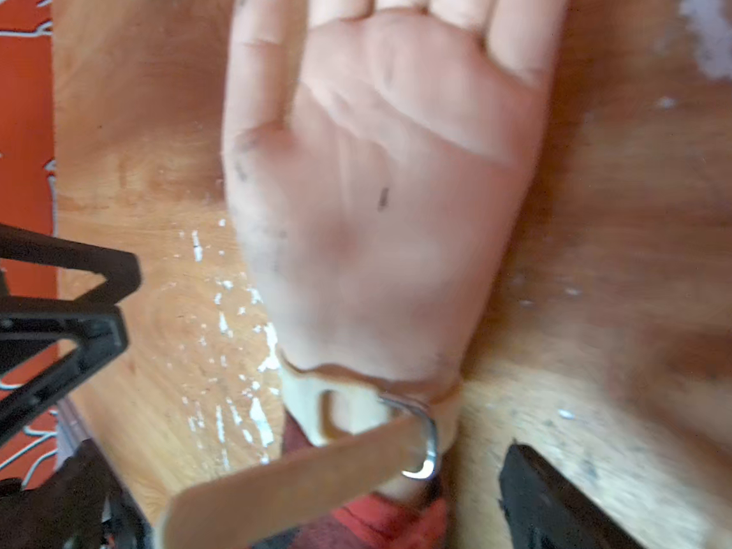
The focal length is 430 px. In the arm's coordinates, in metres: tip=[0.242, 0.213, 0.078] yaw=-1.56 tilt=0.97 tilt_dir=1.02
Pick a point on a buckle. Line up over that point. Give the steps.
Buckle: at (424, 444)
Spot straight below the gripper: (307, 471)
Gap right in the picture ~ 0.006 m
Gap up in the picture ~ -0.002 m
Picture right, in the arm's axes = (cos(yaw), sin(yaw)) = (cos(-1.56), sin(-1.56)) = (0.011, -1.000)
Picture up, in the arm's axes = (-sin(yaw), cos(yaw)) = (1.000, 0.011)
Move = gap right * picture right + gap up * picture up = 0.006 * (0.011, -1.000) + (-0.002) * (1.000, 0.011) = (-0.002, -0.006) m
New position = tip + move = (0.242, 0.213) + (-0.002, -0.006) = (0.240, 0.207) m
Distance to move = sqrt((-0.002)**2 + (-0.006)**2) = 0.006 m
Lined up before moving (within 0.02 m)? 0.006 < 0.02, so yes
